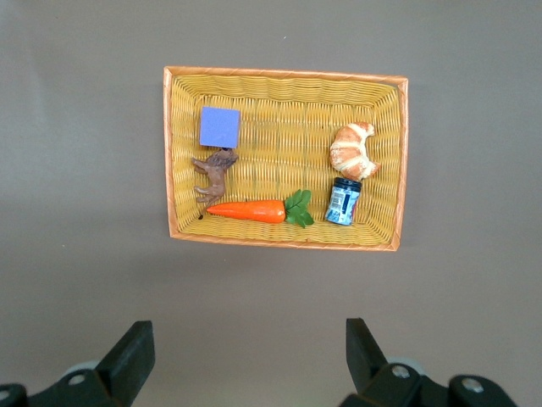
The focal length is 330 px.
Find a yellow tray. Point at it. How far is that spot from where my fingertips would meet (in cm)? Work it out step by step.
Where the fingertips would meet: at (251, 324), depth: about 16.4 cm
Yellow tray: at (284, 239), depth: about 56.5 cm
Ahead = object depth - fingertip depth = 56.5 - 16.4 = 40.1 cm
Right of the fingertips: about 3.1 cm
Down from the fingertips: about 0.0 cm
Distance = sqrt(ahead^2 + right^2 + down^2) = sqrt(40.1^2 + 3.1^2 + 0.0^2) = 40.2 cm
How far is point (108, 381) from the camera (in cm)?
11.1
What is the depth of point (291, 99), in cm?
58.1
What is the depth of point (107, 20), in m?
0.575
